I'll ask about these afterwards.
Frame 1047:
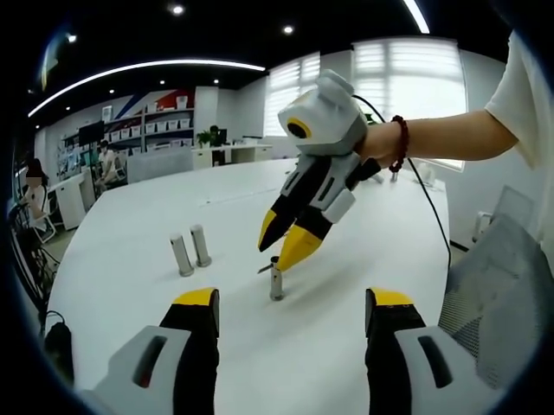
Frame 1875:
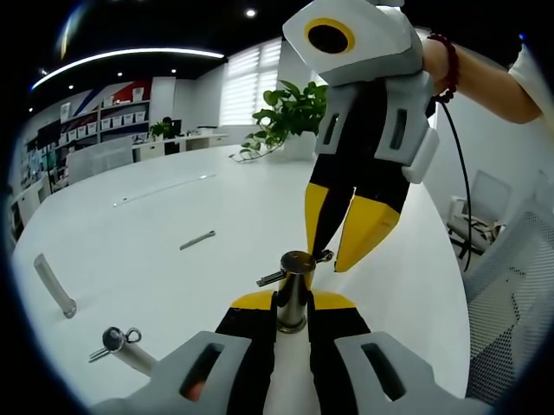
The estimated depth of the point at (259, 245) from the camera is 210 mm.
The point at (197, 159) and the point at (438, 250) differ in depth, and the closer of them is the point at (438, 250).
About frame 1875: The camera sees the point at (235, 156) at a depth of 723 mm.
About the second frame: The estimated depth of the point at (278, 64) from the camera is 2455 mm.
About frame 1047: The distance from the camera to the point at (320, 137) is 159 mm.
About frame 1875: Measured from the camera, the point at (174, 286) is 134 mm away.
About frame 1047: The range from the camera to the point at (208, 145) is 3061 mm.
